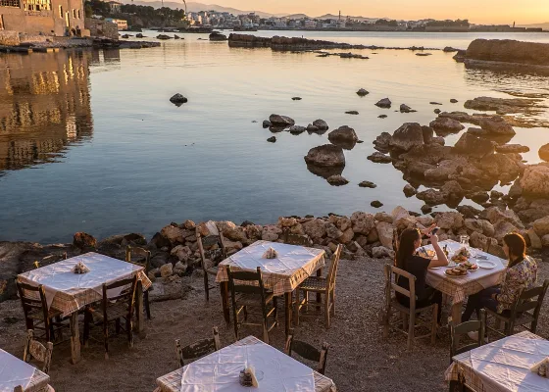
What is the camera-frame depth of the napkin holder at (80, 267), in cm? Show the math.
Opposite edges: (73, 270), (89, 270)
Physical size across the view ≈ 25.0 cm
Apparent size = 89 − 73 = 16 px
Focal length ≈ 500 px
Depth = focal length × physical size ÷ apparent size = 500 × 25.0 ÷ 16 = 781.2 cm
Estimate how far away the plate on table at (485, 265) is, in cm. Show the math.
Opposite edges: (477, 264), (495, 265)
Physical size across the view ≈ 28.7 cm
Apparent size = √((495 − 477)² + (265 − 264)²) = 18 px
Depth = focal length × physical size ÷ apparent size = 500 × 28.7 ÷ 18 = 797.2 cm
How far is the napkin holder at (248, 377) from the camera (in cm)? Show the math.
Opposite edges: (249, 366), (249, 387)
Physical size across the view ≈ 18.4 cm
Apparent size = 387 − 366 = 21 px
Depth = focal length × physical size ÷ apparent size = 500 × 18.4 ÷ 21 = 438.1 cm
